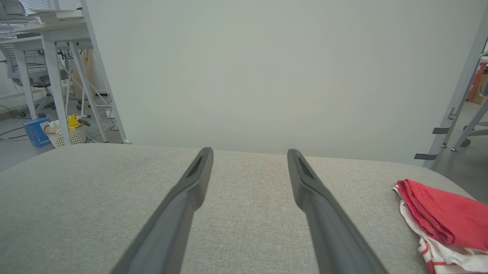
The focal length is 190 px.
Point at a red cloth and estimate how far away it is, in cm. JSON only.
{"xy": [450, 215], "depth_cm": 24.1}
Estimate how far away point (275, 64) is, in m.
0.57
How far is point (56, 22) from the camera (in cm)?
79.4
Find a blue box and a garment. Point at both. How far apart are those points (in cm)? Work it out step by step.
Blue box: pixel (34, 125), depth: about 141.3 cm
Garment: pixel (439, 254), depth: about 20.2 cm
Gap across the image: about 188.8 cm
Depth gap = 141.3 - 20.2 = 121.1 cm
Total distance = sqrt(gap across the image^2 + depth gap^2) = sqrt(188.8^2 + 121.1^2) = 224.3 cm
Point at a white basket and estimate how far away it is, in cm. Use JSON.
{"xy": [77, 134], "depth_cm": 136.1}
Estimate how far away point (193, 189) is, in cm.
8.0
